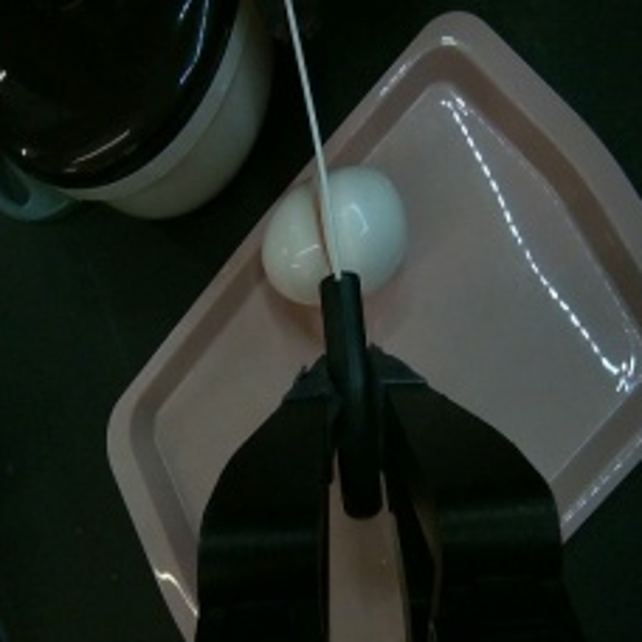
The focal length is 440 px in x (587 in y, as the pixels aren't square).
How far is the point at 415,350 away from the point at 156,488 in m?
0.124

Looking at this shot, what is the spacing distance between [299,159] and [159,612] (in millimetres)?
169

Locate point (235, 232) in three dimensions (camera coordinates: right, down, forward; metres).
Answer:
(-0.041, -0.031, 0.212)

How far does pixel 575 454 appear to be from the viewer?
6.56 inches

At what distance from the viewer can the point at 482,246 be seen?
182 millimetres

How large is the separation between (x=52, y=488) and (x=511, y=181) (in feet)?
0.786

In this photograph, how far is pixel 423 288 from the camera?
0.610 ft

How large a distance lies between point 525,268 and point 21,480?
0.250 m

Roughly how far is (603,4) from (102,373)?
0.259 meters

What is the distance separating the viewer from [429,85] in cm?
19.2

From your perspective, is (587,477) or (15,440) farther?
(15,440)

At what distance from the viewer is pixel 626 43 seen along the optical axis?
18.0cm

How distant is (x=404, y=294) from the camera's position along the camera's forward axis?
188 millimetres

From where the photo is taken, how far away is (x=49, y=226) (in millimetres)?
236

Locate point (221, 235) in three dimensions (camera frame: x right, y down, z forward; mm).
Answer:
(-48, -31, 213)

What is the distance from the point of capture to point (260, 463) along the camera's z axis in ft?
0.282

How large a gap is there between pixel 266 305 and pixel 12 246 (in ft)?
0.482

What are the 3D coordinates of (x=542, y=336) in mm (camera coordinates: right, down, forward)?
(89, 5, 174)

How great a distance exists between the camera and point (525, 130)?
177mm
